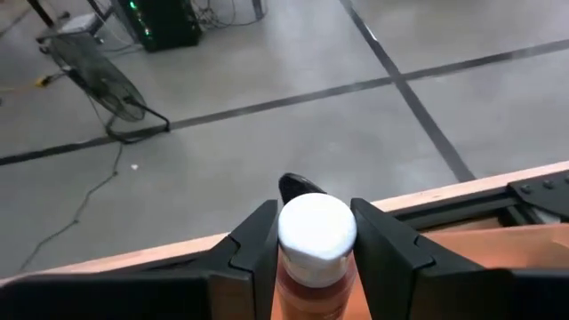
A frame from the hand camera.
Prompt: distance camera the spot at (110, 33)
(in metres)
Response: Looking through the camera, the spot at (110, 33) is about 2.75 m away.

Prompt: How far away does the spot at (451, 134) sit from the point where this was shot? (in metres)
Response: Measured from the camera, the spot at (451, 134) is 1.44 m away.

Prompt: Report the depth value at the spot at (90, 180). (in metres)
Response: The depth of the spot at (90, 180) is 1.57 m.

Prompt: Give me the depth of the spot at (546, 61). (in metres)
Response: The spot at (546, 61) lies at roughly 1.73 m from the camera.

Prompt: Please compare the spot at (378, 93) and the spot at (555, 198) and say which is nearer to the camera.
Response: Between the spot at (378, 93) and the spot at (555, 198), the lens is nearest to the spot at (555, 198).

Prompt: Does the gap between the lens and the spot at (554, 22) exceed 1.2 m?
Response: yes

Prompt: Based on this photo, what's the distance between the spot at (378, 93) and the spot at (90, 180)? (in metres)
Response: The distance of the spot at (378, 93) from the spot at (90, 180) is about 1.71 m.

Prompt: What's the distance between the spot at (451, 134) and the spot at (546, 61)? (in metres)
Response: As the crow flies, the spot at (451, 134) to the spot at (546, 61) is 0.93 m.

